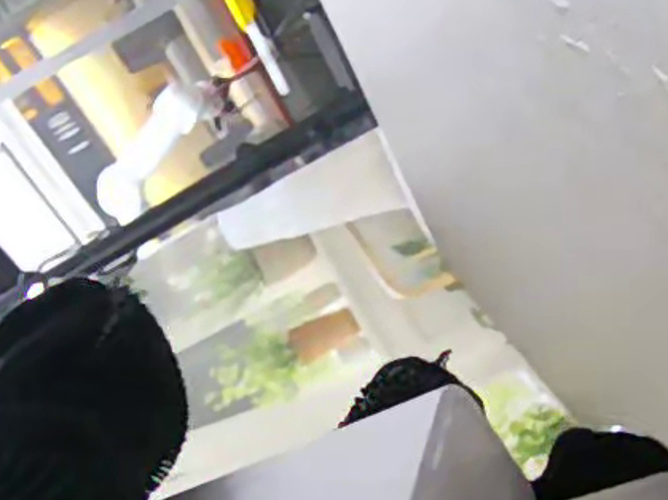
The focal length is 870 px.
distance from camera to the point at (x=530, y=274) ... 596 mm
the point at (x=212, y=132) distance from lens ... 2647 mm
the point at (x=394, y=96) to the point at (x=581, y=96) depth separation ... 383 mm
range offset the point at (x=5, y=31) behind the point at (x=590, y=16) ... 2364 mm
